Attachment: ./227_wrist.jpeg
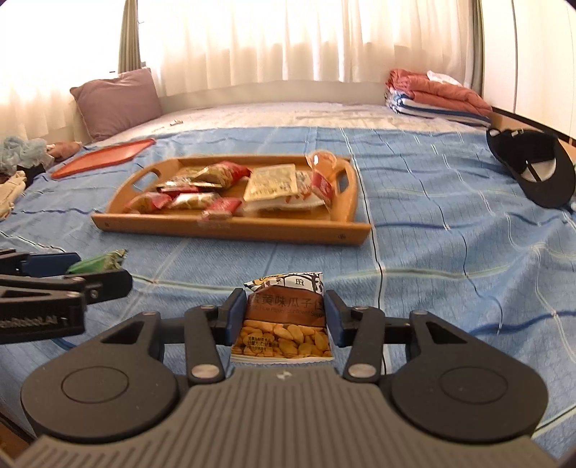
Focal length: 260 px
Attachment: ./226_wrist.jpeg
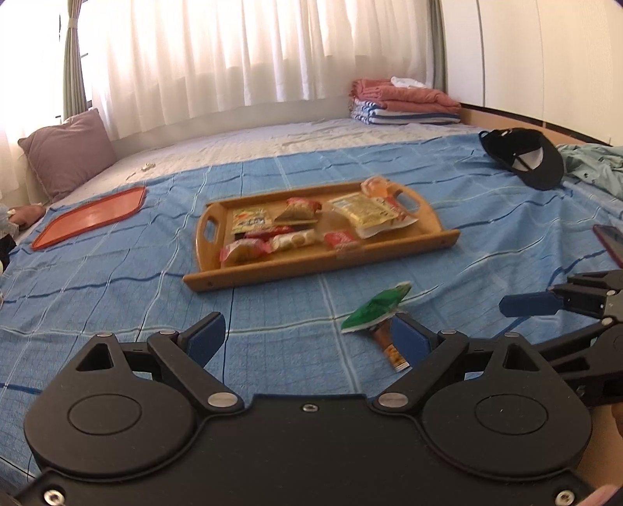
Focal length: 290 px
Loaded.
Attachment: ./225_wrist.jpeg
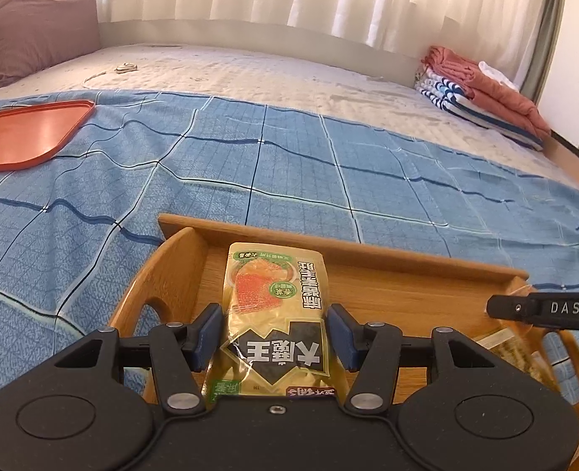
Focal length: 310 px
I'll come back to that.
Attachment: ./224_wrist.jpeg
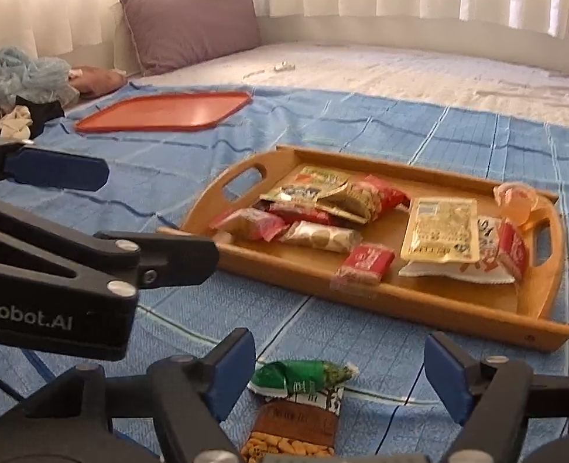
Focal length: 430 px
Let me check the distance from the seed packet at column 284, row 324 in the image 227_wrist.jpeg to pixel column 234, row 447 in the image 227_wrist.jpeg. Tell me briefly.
~9 centimeters
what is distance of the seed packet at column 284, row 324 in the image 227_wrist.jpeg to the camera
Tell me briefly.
Somewhere near 13 centimeters.
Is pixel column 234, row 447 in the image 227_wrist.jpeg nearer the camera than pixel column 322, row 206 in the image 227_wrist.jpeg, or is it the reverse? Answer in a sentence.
It looks like pixel column 234, row 447 in the image 227_wrist.jpeg is nearer.
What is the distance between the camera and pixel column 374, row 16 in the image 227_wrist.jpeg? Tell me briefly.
118 centimeters from the camera.
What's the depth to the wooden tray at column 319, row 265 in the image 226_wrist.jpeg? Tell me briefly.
Looks like 36 centimeters.
